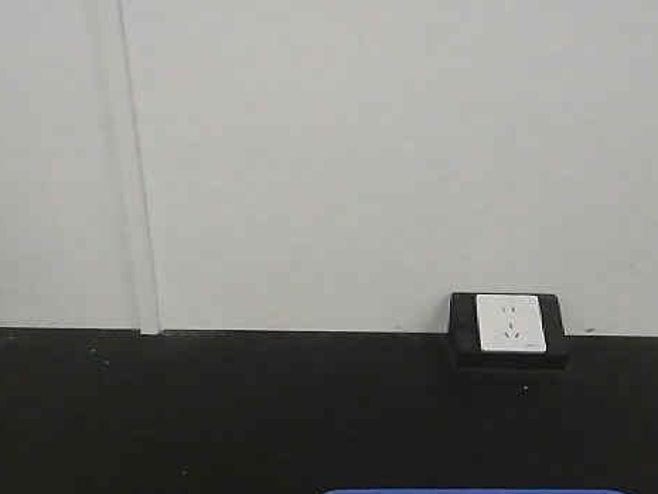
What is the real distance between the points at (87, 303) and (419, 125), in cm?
54.2
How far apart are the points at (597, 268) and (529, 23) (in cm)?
35.2
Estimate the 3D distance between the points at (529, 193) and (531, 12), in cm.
22.8
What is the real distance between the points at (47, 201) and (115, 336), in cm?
21.5
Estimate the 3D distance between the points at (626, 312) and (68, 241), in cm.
80.4
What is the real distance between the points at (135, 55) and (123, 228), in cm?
23.3
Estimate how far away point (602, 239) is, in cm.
96.3
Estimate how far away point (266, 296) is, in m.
1.00
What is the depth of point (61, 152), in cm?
92.7
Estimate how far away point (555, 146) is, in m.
0.90
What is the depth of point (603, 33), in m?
0.84
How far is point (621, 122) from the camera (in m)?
0.89
